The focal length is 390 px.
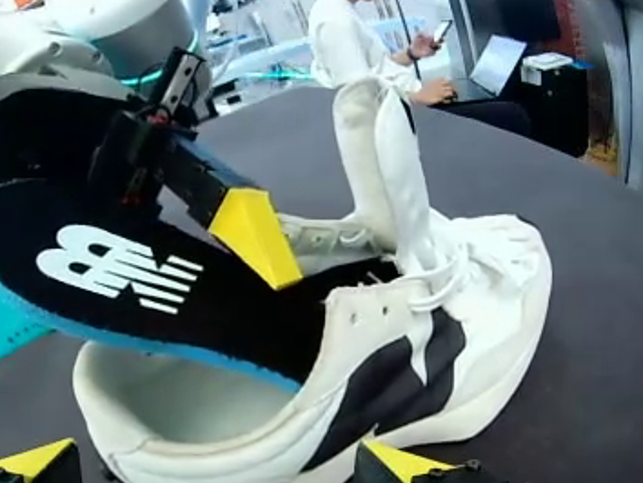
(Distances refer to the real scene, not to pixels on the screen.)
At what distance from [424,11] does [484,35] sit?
96.6 cm

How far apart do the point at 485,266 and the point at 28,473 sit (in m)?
0.197

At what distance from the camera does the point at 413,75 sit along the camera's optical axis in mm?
1293

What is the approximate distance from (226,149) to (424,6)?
2.267 m

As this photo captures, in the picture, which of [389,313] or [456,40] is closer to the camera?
[389,313]

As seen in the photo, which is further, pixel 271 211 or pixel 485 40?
pixel 485 40

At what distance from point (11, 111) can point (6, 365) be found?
36.5 cm

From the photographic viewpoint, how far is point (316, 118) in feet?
2.367

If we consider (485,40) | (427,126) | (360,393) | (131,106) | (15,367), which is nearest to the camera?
(360,393)

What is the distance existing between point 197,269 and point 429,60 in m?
2.121

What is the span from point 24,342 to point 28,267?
38.2 centimetres

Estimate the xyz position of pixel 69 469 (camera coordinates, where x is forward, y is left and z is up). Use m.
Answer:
(0.073, 0.065, -0.061)

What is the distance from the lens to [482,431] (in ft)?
0.607

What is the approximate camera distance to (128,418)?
0.115 meters

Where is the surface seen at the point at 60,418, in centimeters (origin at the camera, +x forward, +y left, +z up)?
(24.1, 21.3, -14.6)

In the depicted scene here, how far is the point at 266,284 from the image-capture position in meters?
0.158

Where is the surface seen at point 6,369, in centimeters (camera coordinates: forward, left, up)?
(30.7, 35.0, -13.7)

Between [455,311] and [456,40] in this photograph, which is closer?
[455,311]

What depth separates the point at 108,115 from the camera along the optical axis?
156mm

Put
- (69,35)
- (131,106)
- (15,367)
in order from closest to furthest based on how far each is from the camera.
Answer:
(131,106) < (69,35) < (15,367)

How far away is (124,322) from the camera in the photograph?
8.9cm

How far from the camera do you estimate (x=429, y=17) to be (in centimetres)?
221.7

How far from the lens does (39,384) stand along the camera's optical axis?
0.280m
